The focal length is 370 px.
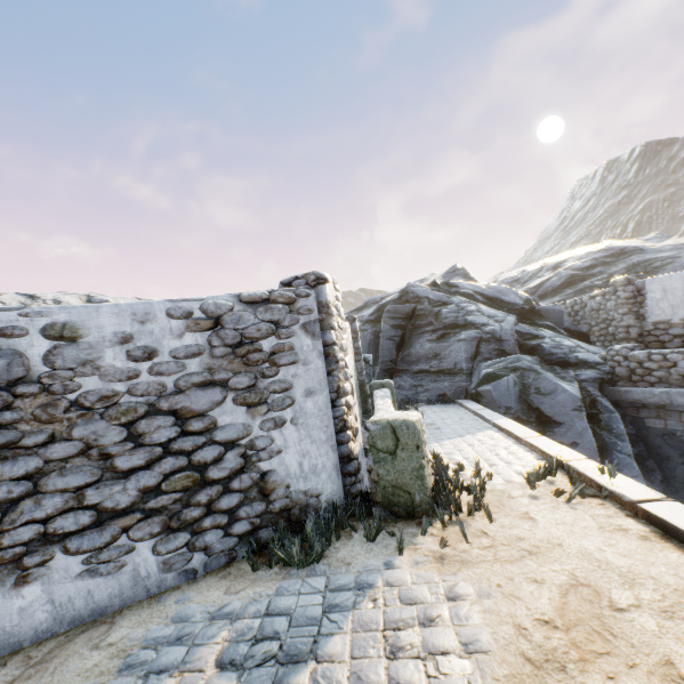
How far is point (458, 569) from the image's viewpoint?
3301mm

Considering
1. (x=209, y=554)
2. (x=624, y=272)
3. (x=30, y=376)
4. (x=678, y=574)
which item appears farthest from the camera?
(x=624, y=272)

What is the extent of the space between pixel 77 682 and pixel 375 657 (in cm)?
216

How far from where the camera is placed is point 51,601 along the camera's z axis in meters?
3.15

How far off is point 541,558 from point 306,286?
150 inches

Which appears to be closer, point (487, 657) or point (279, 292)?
point (487, 657)

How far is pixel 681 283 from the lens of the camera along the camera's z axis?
10.1 metres

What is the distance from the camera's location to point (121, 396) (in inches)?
142

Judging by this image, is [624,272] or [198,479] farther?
[624,272]

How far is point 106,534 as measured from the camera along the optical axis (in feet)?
11.2

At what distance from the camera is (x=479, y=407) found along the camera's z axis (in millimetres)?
10123

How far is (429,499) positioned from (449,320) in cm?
956

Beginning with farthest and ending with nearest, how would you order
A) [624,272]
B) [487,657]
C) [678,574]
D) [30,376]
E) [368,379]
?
[624,272]
[368,379]
[30,376]
[678,574]
[487,657]

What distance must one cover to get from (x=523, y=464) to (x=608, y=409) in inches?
258

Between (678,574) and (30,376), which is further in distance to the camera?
(30,376)

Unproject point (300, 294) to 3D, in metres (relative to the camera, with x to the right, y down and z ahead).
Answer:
(-0.53, -0.61, 4.69)

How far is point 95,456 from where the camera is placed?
11.3 ft

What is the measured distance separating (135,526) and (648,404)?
40.4ft

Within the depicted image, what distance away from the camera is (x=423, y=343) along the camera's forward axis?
1384 centimetres

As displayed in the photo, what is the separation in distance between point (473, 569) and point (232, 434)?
2727mm

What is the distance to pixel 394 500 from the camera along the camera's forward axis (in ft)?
14.6

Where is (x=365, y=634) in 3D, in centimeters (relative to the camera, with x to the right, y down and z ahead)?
(17, 215, 268)

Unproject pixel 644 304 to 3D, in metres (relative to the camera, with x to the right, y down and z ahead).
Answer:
(8.89, -1.10, 10.92)
